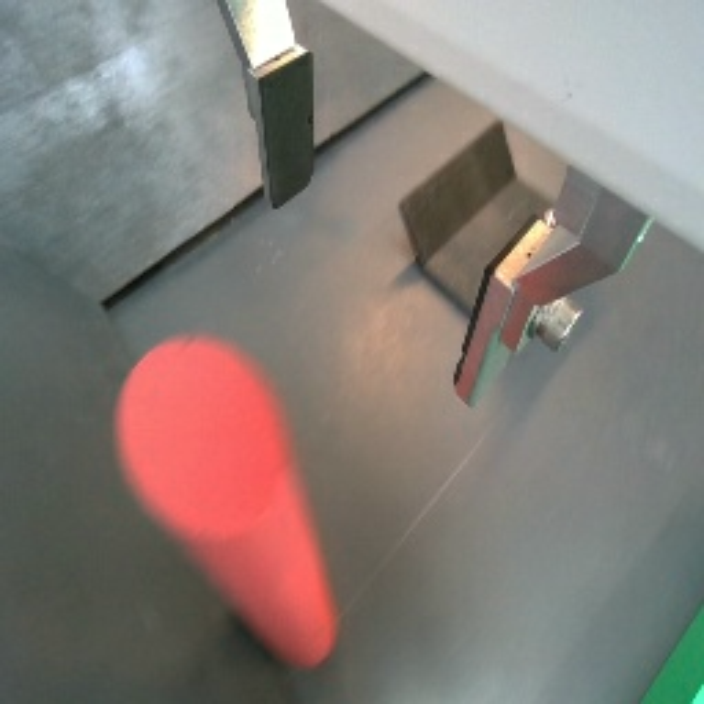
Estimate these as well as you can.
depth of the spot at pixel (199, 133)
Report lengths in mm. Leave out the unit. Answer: 360
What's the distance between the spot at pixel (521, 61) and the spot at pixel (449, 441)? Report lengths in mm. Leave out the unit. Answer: 221
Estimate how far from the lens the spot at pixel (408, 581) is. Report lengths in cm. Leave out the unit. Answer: 23.5
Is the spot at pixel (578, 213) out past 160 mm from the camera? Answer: no
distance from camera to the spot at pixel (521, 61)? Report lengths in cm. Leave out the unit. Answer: 6.8
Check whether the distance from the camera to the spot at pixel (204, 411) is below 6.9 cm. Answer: no
